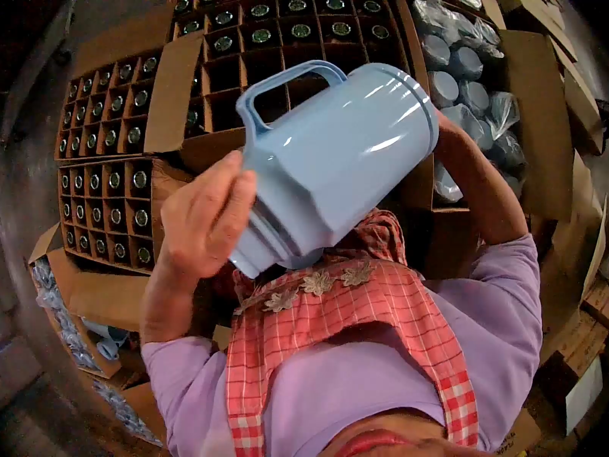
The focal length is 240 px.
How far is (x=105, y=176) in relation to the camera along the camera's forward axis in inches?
21.77

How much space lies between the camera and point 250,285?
42.3 centimetres

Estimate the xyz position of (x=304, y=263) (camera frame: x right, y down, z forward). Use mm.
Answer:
(0, 55, 369)

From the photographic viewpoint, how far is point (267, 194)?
0.170 metres

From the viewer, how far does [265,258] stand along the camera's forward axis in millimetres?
196

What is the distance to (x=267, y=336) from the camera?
22.1 centimetres

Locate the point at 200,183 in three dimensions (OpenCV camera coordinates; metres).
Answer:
(-0.077, -0.034, 0.161)

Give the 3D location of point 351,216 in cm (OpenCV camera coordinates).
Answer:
(4.0, -1.0, 19.7)

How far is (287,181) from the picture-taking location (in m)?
0.168

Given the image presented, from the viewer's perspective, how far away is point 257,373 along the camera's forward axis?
0.643ft

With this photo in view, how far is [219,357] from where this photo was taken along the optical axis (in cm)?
23.2

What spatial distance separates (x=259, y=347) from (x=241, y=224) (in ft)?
0.462

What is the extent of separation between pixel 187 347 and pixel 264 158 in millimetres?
245

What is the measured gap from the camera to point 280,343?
212 mm

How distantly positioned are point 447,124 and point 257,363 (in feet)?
1.110
